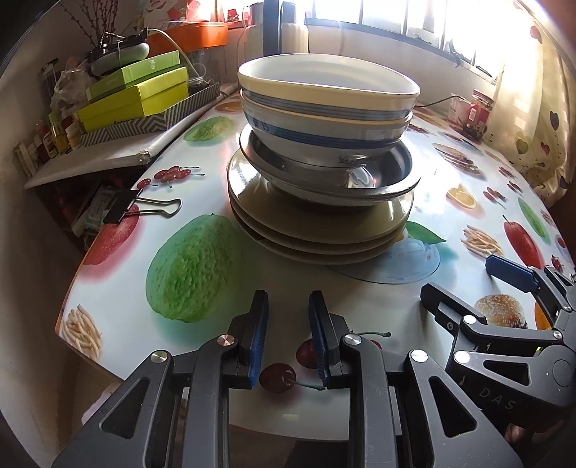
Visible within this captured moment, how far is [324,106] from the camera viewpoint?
80 mm

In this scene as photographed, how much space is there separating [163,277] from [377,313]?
5.71 inches

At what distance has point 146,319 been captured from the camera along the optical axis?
0.119 metres

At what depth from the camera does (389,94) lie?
7.2 centimetres

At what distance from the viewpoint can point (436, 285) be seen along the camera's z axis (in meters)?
0.113

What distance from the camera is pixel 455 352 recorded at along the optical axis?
2.38 inches

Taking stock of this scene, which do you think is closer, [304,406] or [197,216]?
[304,406]

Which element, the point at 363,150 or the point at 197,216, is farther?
the point at 197,216

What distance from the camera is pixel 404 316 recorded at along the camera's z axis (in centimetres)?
12.1

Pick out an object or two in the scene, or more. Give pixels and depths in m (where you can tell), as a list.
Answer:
- steel dish [359,180]
- black binder clip [144,206]: 0.187 m

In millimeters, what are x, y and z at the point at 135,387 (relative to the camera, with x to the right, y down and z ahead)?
(-50, 48, 48)

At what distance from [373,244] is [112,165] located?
40.2 cm

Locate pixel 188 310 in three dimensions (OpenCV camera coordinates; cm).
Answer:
(-6.1, 4.4, 12.5)

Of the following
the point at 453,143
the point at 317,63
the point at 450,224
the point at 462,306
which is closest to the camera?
the point at 462,306

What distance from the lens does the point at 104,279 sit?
0.439ft

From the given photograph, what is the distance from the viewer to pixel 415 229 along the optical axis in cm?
16.7

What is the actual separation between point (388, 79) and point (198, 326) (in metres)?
0.210

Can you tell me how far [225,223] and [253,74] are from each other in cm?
11.2
